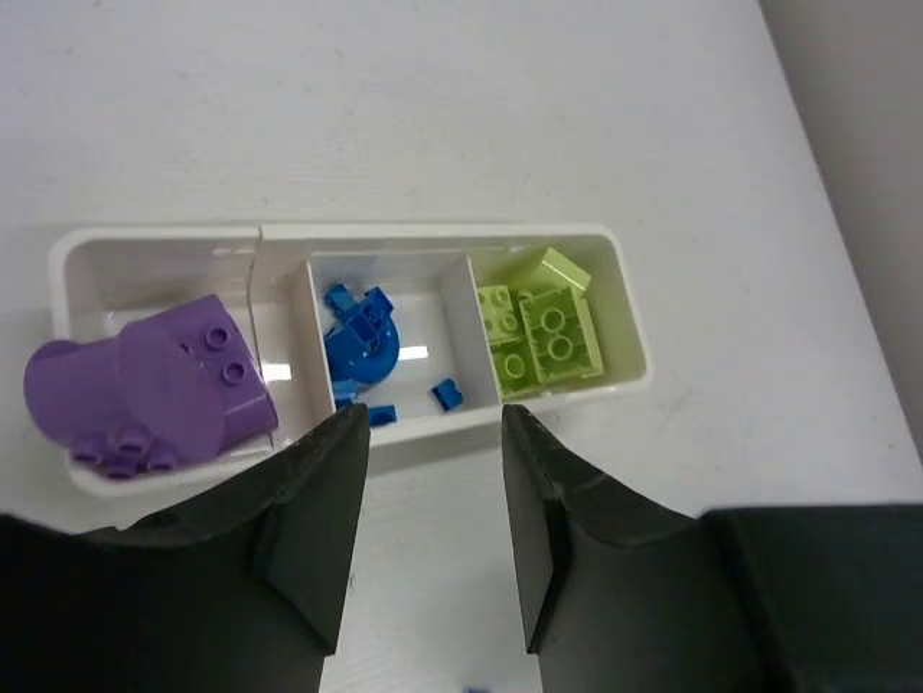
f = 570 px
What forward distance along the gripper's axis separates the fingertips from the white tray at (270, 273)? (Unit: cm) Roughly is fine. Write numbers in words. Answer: Twelve centimetres.
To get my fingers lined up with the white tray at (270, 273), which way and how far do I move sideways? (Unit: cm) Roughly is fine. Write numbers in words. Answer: Nine centimetres to the left.
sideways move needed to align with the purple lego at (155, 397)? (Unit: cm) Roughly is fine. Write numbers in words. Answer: Ten centimetres to the left.
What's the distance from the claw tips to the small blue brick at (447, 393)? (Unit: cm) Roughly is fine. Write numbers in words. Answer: Sixteen centimetres.
